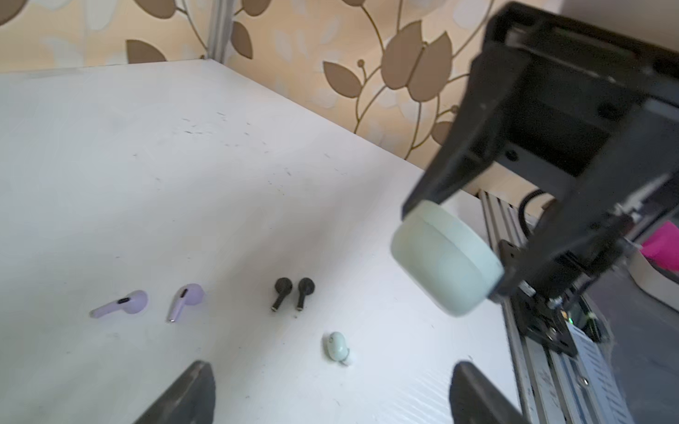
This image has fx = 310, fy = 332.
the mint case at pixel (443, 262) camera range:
106 millimetres
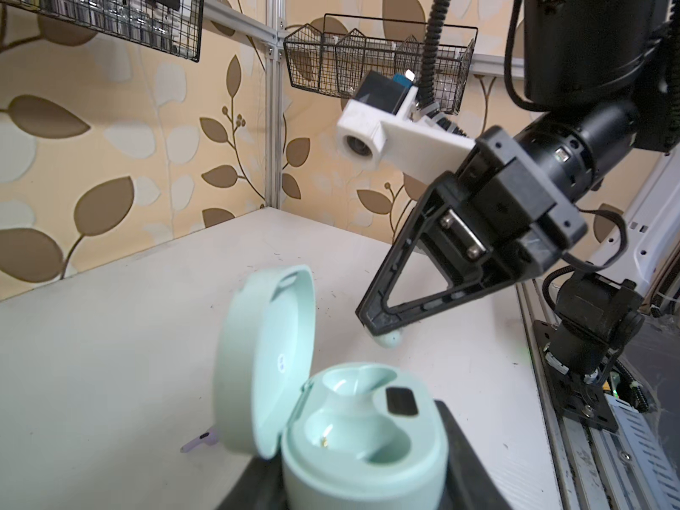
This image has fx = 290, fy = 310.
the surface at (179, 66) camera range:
582 millimetres
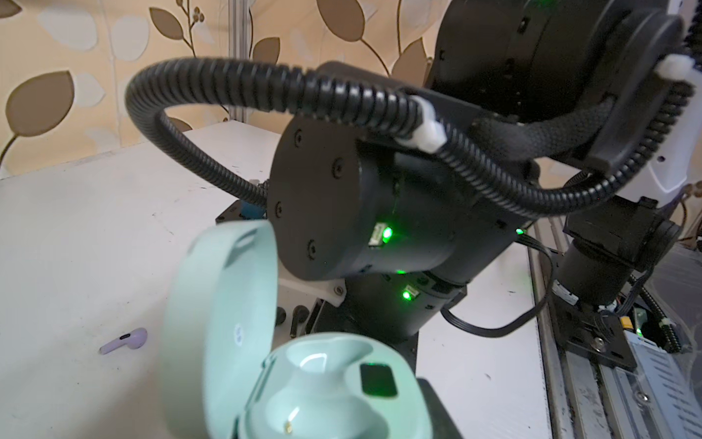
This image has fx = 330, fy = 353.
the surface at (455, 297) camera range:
188 millimetres
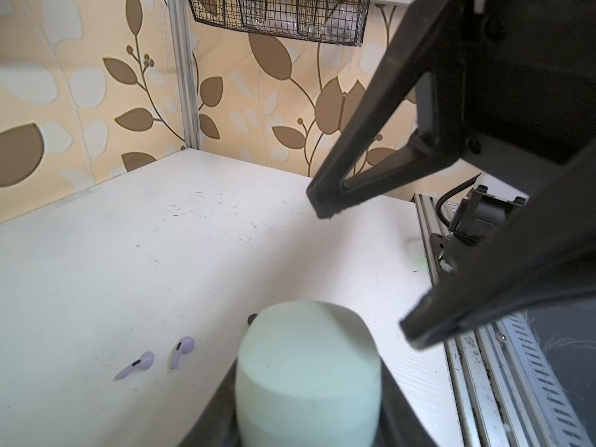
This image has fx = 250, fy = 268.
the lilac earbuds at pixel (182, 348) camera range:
279 millimetres
